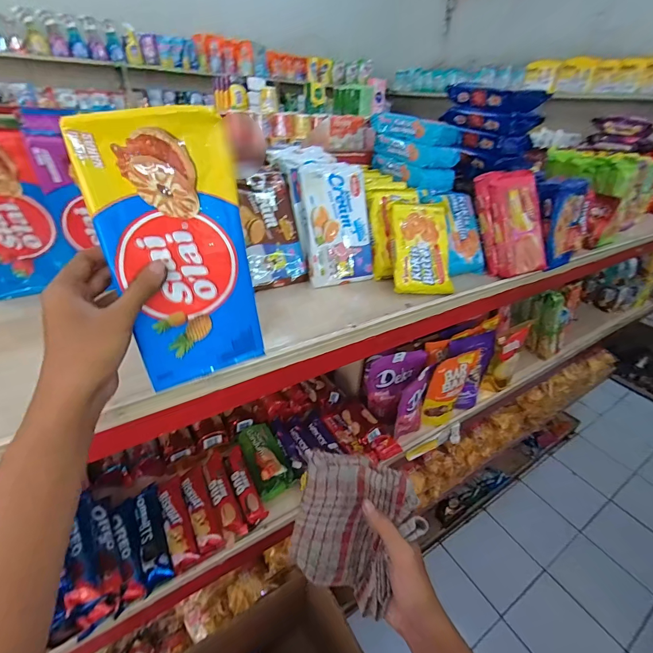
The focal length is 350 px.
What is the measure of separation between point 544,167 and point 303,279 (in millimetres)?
827

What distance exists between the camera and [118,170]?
261 mm

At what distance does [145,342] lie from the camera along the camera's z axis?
310 mm

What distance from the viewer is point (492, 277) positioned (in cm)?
72.7

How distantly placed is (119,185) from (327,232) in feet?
1.259

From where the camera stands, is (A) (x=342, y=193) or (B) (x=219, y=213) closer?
(B) (x=219, y=213)

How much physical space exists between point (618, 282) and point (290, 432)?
5.082 feet

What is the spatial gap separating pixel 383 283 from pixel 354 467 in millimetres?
367

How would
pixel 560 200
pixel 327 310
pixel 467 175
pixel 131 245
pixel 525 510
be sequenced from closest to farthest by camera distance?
1. pixel 131 245
2. pixel 327 310
3. pixel 560 200
4. pixel 467 175
5. pixel 525 510

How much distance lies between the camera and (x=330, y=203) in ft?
1.988

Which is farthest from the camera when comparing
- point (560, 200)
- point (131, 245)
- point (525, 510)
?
point (525, 510)

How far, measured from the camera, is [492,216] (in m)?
0.688

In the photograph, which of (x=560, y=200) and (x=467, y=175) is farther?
(x=467, y=175)

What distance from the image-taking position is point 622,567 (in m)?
1.490

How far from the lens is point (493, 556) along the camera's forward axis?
1.486 m

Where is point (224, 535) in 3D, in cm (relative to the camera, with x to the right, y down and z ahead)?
(-18.5, 38.0, 63.0)

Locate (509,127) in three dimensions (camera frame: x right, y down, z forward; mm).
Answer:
(389, -424, 738)

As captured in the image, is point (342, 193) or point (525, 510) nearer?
point (342, 193)

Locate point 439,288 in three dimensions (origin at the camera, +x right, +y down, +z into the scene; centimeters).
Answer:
(20.1, -6.8, 61.8)

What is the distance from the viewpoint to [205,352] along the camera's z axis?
1.130 feet

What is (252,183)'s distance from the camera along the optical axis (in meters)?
0.581

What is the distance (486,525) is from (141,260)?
182.4cm

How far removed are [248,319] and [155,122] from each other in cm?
18.3
